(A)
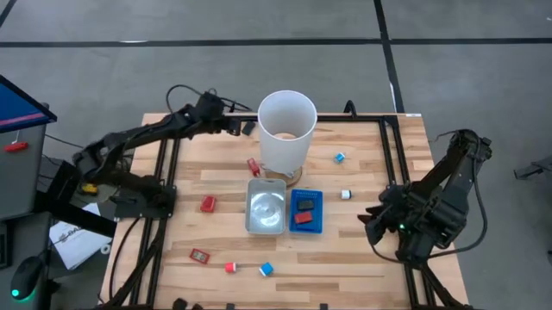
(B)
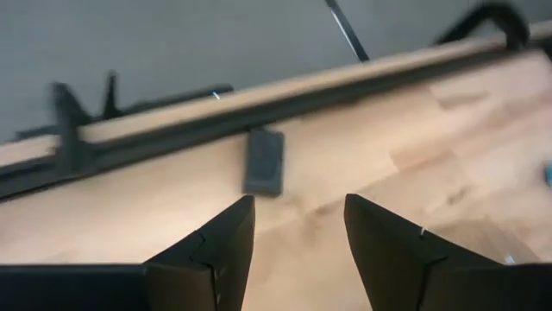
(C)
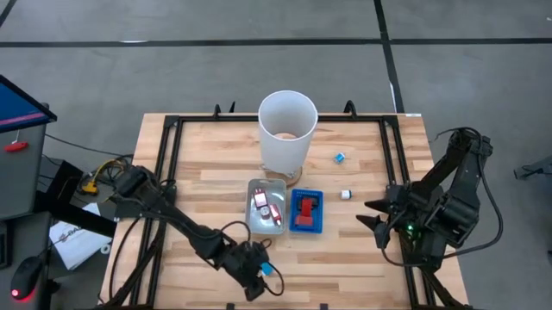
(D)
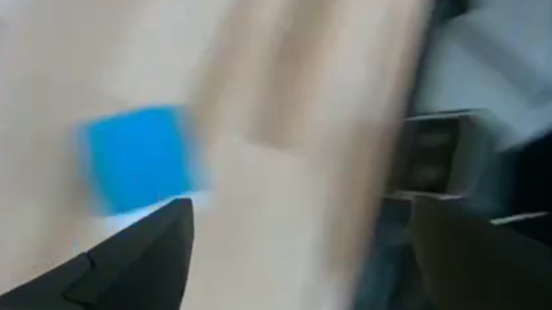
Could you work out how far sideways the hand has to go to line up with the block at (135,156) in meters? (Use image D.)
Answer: left: 0.05 m
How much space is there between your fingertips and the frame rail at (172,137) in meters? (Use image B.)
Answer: 0.18 m
